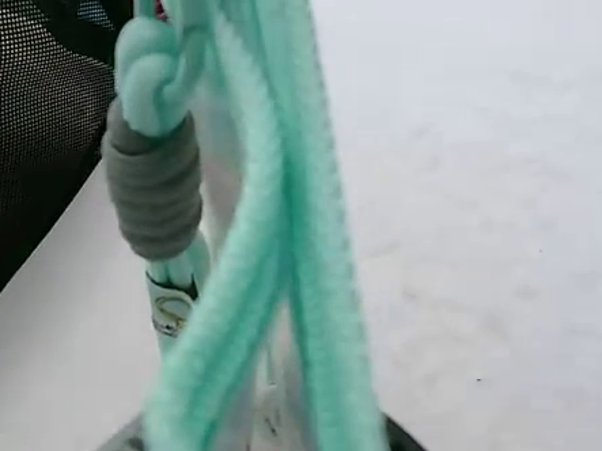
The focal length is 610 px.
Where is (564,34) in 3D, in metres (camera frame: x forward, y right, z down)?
(0.401, 0.167, -0.121)

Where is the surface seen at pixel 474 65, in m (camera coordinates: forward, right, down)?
(0.417, 0.116, -0.106)

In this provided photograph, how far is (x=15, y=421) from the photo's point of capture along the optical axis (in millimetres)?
438

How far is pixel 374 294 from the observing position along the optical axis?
359 millimetres

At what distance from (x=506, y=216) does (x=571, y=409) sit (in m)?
0.113

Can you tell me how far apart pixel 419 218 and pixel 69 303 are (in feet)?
0.920

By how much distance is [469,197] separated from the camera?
365 millimetres

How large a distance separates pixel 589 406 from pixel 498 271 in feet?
0.274

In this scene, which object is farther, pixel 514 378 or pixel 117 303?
pixel 117 303

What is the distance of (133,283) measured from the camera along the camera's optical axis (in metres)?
0.455

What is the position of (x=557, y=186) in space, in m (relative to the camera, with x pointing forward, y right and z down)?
(0.347, 0.143, -0.021)

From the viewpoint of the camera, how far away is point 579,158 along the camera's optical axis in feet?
1.151

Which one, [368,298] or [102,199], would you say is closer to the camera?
[368,298]

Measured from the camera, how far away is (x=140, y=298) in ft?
1.454

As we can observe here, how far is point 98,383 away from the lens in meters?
0.421

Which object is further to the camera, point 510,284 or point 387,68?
point 387,68

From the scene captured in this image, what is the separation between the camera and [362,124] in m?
0.432

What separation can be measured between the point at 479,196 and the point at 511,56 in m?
0.108

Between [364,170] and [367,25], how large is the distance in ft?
0.452

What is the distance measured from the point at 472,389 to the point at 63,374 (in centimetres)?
29.3

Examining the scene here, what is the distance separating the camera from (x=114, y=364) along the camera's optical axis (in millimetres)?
423
